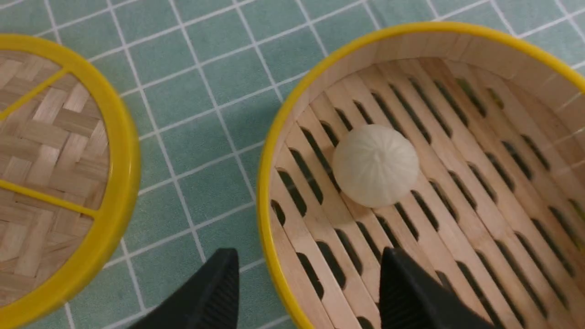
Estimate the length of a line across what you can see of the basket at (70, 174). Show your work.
True size ≈ 18.3 cm
Opposite edges: (69, 50), (69, 298)
Apparent size = 298 − 50 = 248 px
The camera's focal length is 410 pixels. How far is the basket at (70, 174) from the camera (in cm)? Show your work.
Distance from the camera = focal length × true size / apparent size = 410 × 18.3 / 248 = 30.3 cm
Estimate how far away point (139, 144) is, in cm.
31.5
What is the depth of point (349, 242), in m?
0.27
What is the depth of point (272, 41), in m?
0.34
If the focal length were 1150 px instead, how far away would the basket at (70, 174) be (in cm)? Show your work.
Distance from the camera = focal length × true size / apparent size = 1150 × 18.3 / 248 = 84.9 cm
